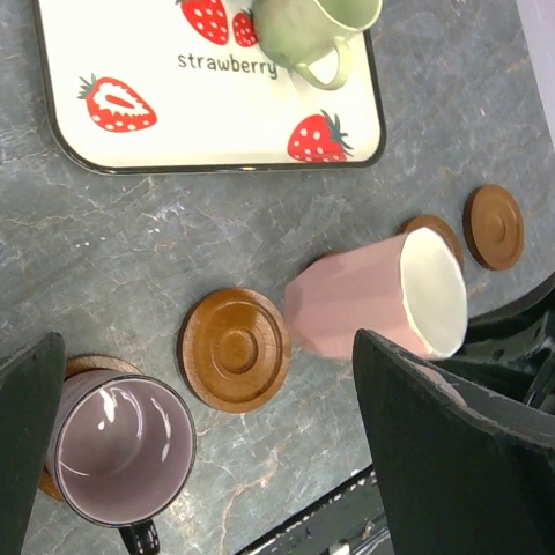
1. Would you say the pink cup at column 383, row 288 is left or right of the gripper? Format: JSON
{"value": "right"}
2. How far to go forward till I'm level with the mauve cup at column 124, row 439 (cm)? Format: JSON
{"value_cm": 7}
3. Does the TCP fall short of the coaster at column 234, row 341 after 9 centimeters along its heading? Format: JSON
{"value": true}
